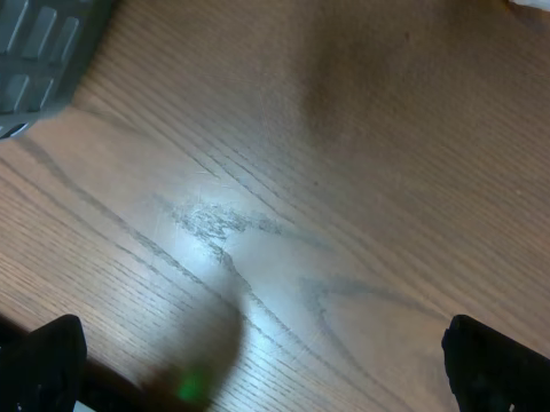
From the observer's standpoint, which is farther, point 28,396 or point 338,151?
point 338,151

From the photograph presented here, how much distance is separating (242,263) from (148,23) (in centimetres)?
17.6

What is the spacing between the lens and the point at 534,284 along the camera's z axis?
25.9 centimetres

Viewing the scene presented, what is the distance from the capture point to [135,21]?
241 millimetres

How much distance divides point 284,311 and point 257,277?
34mm

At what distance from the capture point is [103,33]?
243mm

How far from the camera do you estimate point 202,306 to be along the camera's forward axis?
28.2 cm

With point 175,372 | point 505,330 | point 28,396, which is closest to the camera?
point 28,396

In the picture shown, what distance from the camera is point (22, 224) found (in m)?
0.279

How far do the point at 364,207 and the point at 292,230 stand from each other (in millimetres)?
52

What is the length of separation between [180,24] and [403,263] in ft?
0.724

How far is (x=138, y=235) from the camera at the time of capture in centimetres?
27.3

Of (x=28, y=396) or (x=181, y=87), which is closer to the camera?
(x=28, y=396)

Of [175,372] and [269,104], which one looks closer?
[269,104]

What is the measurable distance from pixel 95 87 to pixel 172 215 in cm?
10.3

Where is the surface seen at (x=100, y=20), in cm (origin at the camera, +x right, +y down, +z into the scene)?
(-10.9, -11.6, 22.7)

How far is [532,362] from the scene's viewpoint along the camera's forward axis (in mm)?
69

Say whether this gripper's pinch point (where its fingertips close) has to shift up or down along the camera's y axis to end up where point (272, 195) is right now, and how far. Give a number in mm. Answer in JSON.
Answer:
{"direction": "up", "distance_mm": 42}

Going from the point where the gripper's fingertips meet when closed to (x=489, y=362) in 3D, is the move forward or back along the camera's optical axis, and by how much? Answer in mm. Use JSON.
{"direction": "back", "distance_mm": 17}

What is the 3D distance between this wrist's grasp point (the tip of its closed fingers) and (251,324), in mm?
196

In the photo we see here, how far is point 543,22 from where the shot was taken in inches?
8.86

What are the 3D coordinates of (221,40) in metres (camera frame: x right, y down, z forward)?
(-0.035, -0.108, 0.240)

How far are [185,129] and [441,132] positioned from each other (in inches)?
6.66

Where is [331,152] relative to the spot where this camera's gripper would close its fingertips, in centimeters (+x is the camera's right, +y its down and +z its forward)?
(4.2, -7.0, 15.5)

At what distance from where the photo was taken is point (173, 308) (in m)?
0.284

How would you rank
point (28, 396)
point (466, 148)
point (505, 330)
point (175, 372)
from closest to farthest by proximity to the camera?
point (28, 396) < point (466, 148) < point (505, 330) < point (175, 372)

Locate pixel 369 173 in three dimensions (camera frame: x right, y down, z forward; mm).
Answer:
(63, -22, 251)
